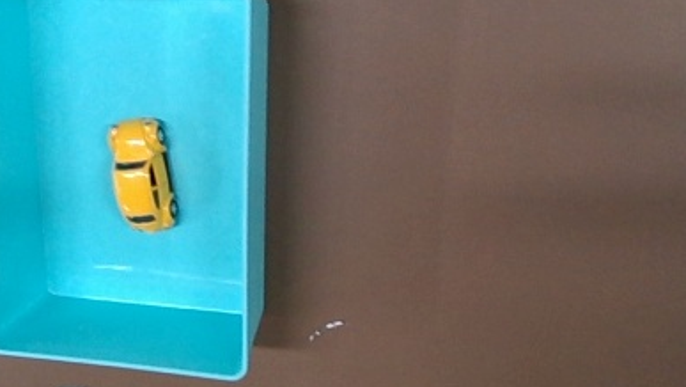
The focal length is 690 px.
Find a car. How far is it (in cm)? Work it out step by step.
Pixel: (140, 171)
Edges: (131, 119), (151, 231)
Span in the image = √((151 − 131)² + (231 − 119)²) = 114 px
Real span ≈ 10.1 cm
Depth = focal length × real span ÷ span in the image = 690 × 10.1 ÷ 114 = 61.1 cm
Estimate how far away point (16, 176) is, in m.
0.61
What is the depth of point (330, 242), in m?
0.64
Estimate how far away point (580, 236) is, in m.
0.61
